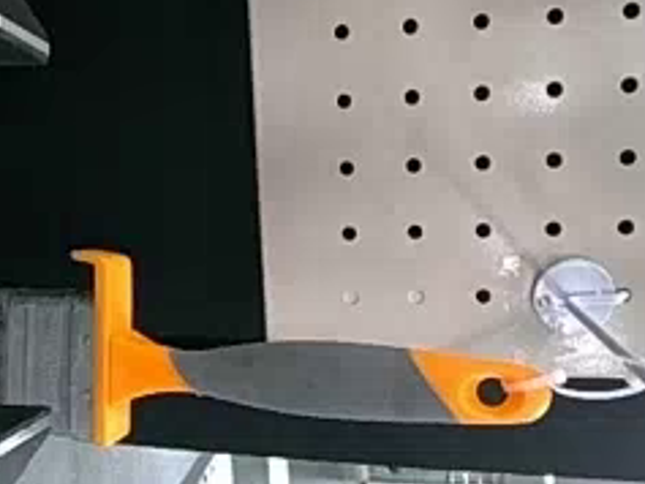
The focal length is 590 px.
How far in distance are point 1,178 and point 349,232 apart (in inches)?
7.73

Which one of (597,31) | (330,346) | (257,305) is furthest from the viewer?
(257,305)

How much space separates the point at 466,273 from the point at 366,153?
2.93 inches

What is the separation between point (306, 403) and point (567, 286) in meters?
0.15

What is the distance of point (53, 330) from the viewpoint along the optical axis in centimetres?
19.8

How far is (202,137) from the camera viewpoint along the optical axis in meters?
0.30

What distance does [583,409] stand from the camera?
1.063 feet

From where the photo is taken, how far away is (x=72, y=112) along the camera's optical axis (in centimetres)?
31.0

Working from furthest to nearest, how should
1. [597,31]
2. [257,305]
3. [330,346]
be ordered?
[257,305], [597,31], [330,346]

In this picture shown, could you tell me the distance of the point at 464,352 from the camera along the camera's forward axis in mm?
288

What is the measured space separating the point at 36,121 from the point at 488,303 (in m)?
0.25

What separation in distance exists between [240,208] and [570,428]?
0.22 meters

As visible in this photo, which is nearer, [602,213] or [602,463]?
[602,213]

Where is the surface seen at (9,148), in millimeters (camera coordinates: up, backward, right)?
(52, -319, -172)

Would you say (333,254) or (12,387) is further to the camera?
(333,254)

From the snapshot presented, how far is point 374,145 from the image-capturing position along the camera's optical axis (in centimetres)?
28.0

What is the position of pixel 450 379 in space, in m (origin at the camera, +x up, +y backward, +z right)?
(-0.044, -0.189, 0.041)

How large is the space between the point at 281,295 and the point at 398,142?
0.313 feet

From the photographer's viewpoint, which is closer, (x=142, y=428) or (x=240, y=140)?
(x=240, y=140)

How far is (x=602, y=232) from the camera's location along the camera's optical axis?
0.27 m

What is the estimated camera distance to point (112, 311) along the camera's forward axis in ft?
0.65

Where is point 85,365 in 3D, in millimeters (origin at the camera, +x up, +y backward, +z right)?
(-41, -197, -79)

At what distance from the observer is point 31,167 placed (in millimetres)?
320
